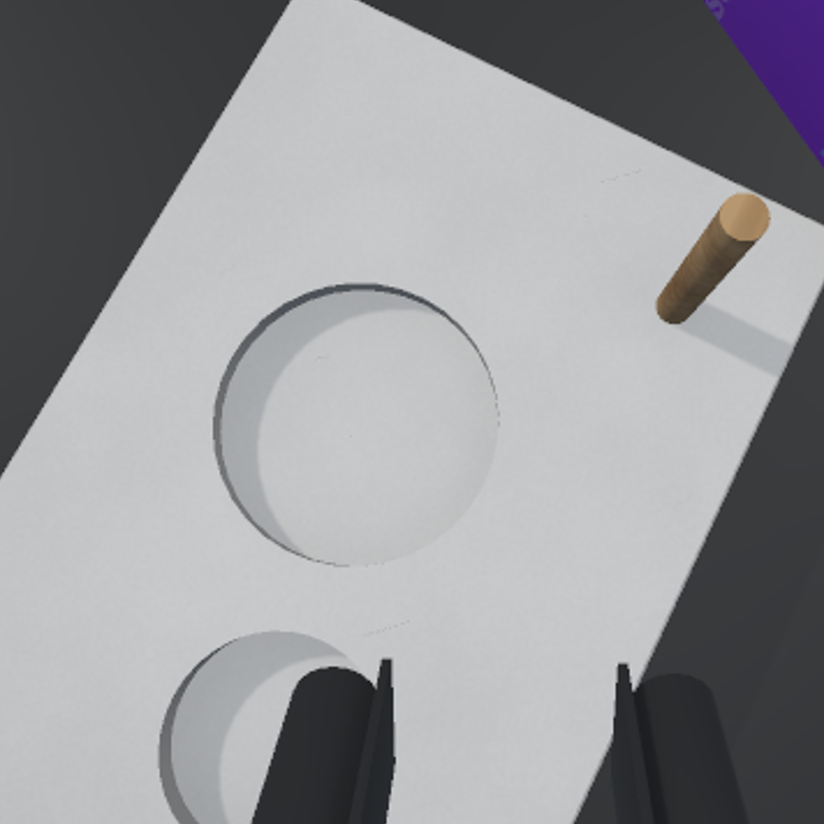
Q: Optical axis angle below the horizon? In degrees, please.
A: 81°
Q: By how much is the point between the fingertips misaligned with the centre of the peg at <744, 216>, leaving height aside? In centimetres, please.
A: 6 centimeters
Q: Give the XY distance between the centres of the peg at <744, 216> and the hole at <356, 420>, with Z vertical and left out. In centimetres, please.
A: 5 centimeters
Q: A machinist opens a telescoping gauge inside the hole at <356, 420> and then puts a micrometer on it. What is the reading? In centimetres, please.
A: 5 centimeters
